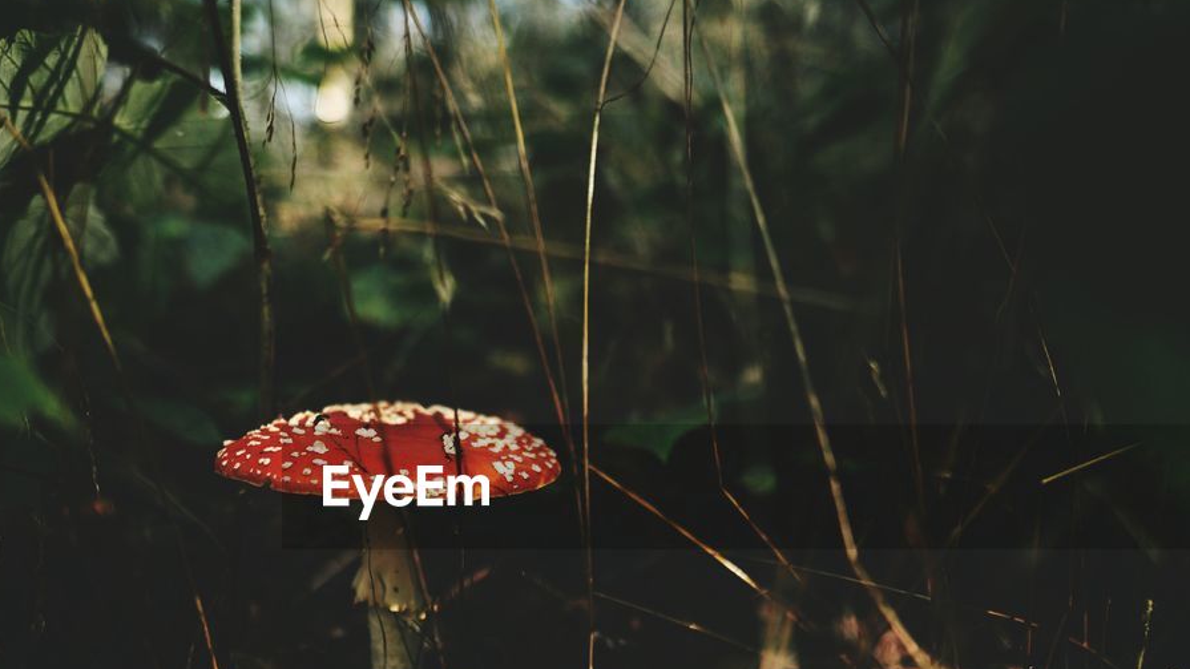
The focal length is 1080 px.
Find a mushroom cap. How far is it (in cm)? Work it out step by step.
Location: (388, 447)
Endpoints: (221, 451), (555, 454)
Size in the image = √((555 − 221)² + (454 − 451)²) = 334 px
Physical size ≈ 12.1 cm
Distance from the camera = focal length × physical size ÷ size in the image = 1080 × 12.1 ÷ 334 = 39.1 cm
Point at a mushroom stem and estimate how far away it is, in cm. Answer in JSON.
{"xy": [391, 616], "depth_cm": 42.3}
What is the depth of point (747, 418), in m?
0.491
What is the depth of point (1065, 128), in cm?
18.6
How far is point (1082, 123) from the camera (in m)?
0.186
